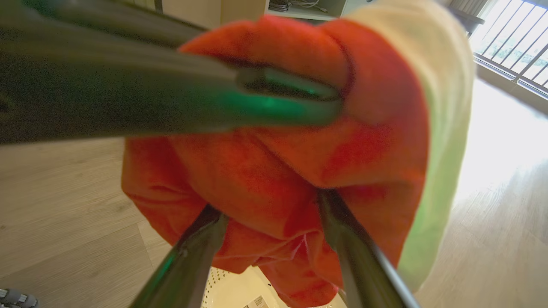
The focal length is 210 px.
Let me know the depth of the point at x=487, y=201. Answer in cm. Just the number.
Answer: 96.4
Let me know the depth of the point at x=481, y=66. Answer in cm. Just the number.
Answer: 253.8
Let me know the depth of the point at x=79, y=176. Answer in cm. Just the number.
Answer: 59.5
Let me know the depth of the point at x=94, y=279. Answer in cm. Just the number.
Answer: 43.6
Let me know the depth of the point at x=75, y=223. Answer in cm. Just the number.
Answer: 50.1
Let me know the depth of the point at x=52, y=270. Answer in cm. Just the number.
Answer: 42.9
